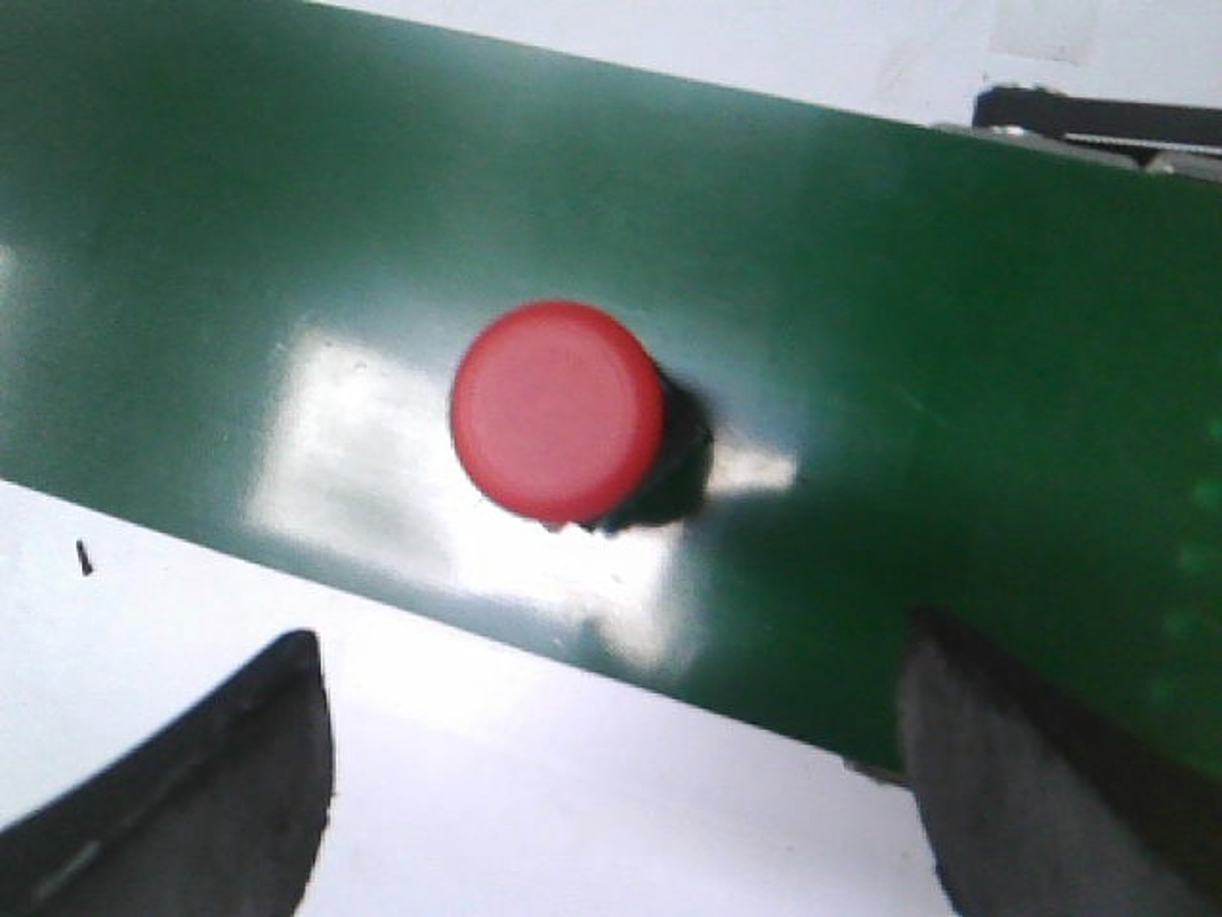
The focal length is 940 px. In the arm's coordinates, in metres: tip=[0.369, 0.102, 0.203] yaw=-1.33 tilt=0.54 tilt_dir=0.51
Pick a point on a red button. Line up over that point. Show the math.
Red button: at (558, 390)
Spot straight below the gripper: (700, 642)
Offset right in the image ≈ -0.013 m
Offset up in the image ≈ 0.043 m
Image right, in the arm's axes = (cos(yaw), sin(yaw)) = (cos(-1.33), sin(-1.33)) = (0.238, -0.971)
Image up, in the arm's axes = (-sin(yaw), cos(yaw)) = (0.971, 0.238)
Move = offset right × image right + offset up × image up = -0.013 × (0.238, -0.971) + 0.043 × (0.971, 0.238) = (0.039, 0.023) m
Goal = tip + move = (0.369, 0.102) + (0.039, 0.023) = (0.408, 0.125) m
Distance to move = √(0.039² + 0.023²) = 0.045 m
Lined up before the move (within 0.02 m)? 0.045 ≥ 0.02, so no
